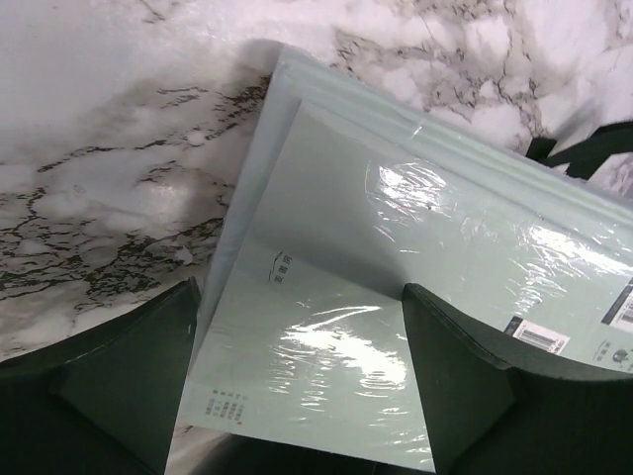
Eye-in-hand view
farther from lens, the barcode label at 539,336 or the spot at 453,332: The barcode label at 539,336
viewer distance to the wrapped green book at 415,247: 14.7 cm
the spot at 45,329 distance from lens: 13.3 cm
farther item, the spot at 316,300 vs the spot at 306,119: The spot at 316,300
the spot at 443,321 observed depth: 10.3 cm
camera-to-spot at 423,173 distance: 13.7 cm
